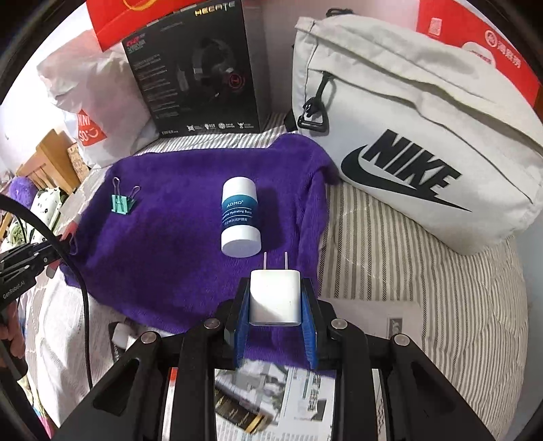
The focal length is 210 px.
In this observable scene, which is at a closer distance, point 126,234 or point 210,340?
point 210,340

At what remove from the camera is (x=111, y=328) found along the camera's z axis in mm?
158

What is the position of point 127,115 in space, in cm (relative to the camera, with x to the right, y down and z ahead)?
(-26.9, -20.8, 26.3)

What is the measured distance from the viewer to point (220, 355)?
61 mm

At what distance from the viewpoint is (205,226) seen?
8.72 inches

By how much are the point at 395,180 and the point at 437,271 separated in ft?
0.363

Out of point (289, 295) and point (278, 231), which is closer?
point (289, 295)

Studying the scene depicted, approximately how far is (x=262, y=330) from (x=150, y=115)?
0.411 meters

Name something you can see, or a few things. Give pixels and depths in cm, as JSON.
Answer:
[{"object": "white-and-blue balm stick", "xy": [240, 217], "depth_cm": 18.1}, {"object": "white plug charger", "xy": [274, 296], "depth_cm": 10.2}, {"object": "grey Nike bag", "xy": [417, 135], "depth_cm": 13.8}, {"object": "green binder clip", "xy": [122, 203], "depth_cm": 24.0}, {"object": "black headset box", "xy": [197, 68], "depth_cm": 21.7}]

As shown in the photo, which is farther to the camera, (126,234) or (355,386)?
(126,234)

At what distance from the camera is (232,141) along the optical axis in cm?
31.2

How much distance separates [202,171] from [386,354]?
0.886 ft

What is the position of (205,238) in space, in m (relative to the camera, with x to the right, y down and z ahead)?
(-0.075, 0.009, 0.213)

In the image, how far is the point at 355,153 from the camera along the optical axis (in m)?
0.192

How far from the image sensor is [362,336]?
65 millimetres

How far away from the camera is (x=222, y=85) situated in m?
0.245

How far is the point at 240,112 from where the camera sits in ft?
0.938

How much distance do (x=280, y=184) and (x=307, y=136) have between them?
66 millimetres
